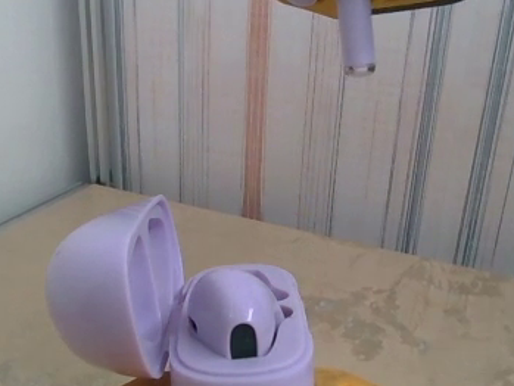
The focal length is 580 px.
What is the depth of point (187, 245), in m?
0.69
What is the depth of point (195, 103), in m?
0.83
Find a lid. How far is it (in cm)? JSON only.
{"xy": [115, 271], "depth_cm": 7.4}
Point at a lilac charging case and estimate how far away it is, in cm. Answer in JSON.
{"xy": [230, 333], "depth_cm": 7.3}
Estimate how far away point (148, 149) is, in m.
0.89
